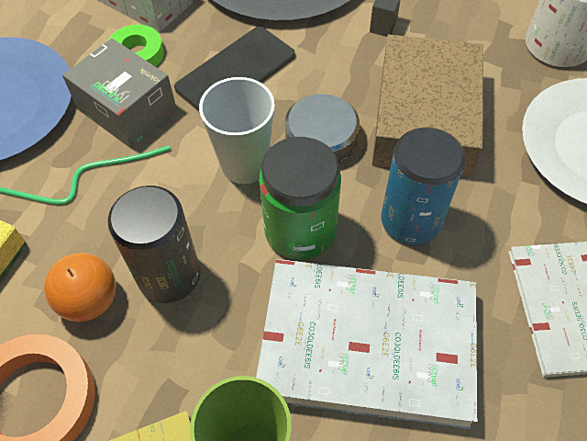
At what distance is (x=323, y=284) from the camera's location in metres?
0.63

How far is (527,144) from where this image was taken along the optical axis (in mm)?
728

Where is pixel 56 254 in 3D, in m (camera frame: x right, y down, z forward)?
(-0.252, 0.037, 0.682)

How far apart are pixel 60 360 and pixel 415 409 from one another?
0.33 meters

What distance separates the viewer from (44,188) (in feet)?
2.38

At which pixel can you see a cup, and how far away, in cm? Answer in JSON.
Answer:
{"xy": [238, 115], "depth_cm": 70.8}

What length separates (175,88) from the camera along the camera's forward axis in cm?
79.0

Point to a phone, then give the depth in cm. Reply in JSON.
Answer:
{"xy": [238, 61], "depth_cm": 81.0}

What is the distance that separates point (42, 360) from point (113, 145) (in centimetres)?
26.2

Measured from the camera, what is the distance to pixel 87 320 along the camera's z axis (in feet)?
2.04

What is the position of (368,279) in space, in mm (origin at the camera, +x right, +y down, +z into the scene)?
(74, 58, 633)

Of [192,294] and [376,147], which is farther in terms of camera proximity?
[376,147]

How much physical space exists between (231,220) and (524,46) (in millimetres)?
447

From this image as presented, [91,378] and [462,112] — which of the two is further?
[462,112]

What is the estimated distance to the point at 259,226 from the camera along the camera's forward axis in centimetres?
69.7

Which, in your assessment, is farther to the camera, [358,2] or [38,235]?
[358,2]

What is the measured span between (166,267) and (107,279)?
7.1 centimetres

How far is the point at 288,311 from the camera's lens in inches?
24.29

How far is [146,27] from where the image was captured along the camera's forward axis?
2.717 feet
